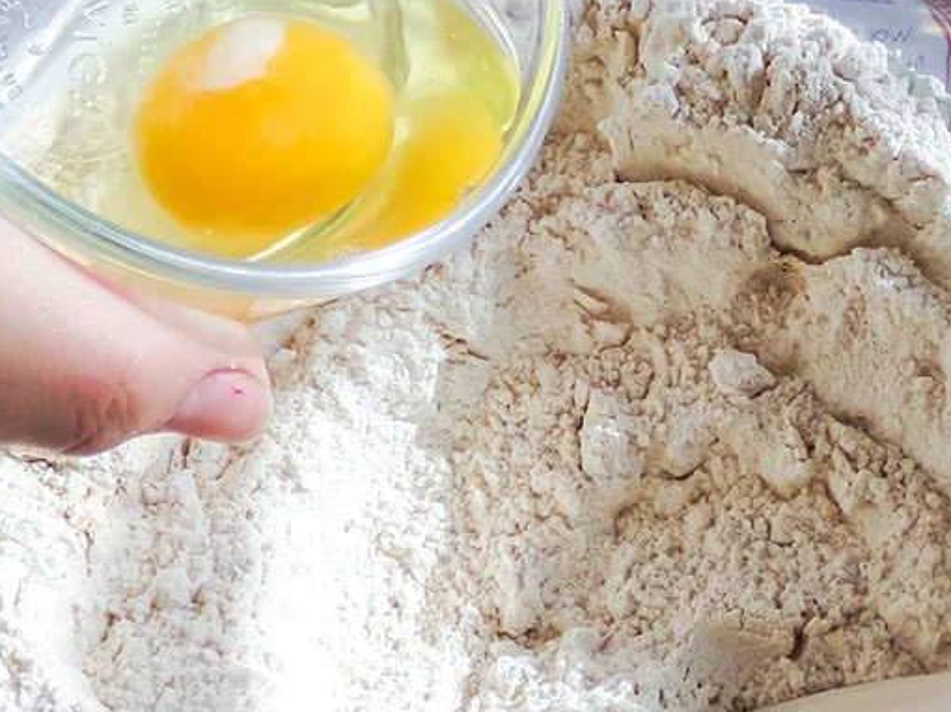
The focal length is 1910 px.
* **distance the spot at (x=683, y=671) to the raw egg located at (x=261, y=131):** 4 in
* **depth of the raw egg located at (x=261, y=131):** 11 in
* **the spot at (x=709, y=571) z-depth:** 12 in
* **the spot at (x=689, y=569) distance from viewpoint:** 12 in
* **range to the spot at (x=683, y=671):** 12 in
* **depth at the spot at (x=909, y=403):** 12 in
